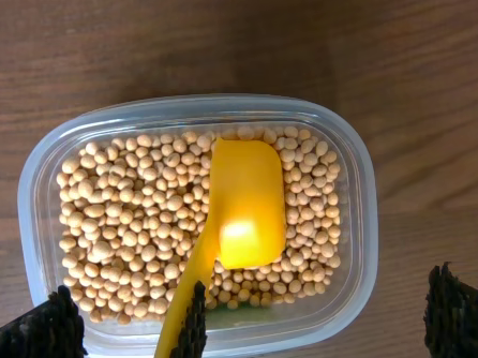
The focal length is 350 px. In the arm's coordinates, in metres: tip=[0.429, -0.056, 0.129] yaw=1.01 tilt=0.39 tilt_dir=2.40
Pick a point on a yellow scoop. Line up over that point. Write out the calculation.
Yellow scoop: at (242, 235)
Spot straight below the gripper: (233, 262)
Gap right in the image ≈ 0.004 m
Gap up in the image ≈ 0.013 m
Image right, in the arm's axes = (cos(yaw), sin(yaw)) = (cos(1.01), sin(1.01)) = (0.532, 0.847)
Image up, in the arm's axes = (-sin(yaw), cos(yaw)) = (-0.847, 0.532)
Move = gap right × image right + gap up × image up = 0.004 × (0.532, 0.847) + 0.013 × (-0.847, 0.532) = (-0.009, 0.010) m
Target = tip + move = (0.429, -0.056) + (-0.009, 0.010) = (0.420, -0.046) m
Distance to move = √((-0.009)² + 0.010²) = 0.013 m
Lined up before the move (within 0.02 m)? 0.013 < 0.02, so yes
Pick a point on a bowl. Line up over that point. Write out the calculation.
Bowl: at (250, 331)
Spot straight below the gripper: (233, 262)
Gap right in the image ≈ 0.008 m
Gap up in the image ≈ -0.035 m
Image right, in the arm's axes = (cos(yaw), sin(yaw)) = (cos(1.01), sin(1.01)) = (0.532, 0.847)
Image up, in the arm's axes = (-sin(yaw), cos(yaw)) = (-0.847, 0.532)
Move = gap right × image right + gap up × image up = 0.008 × (0.532, 0.847) + (-0.035) × (-0.847, 0.532) = (0.034, -0.012) m
Target = tip + move = (0.429, -0.056) + (0.034, -0.012) = (0.463, -0.068) m
Distance to move = √(0.034² + (-0.012)²) = 0.036 m
Lined up before the move (within 0.02 m)? 0.036 ≥ 0.02, so no
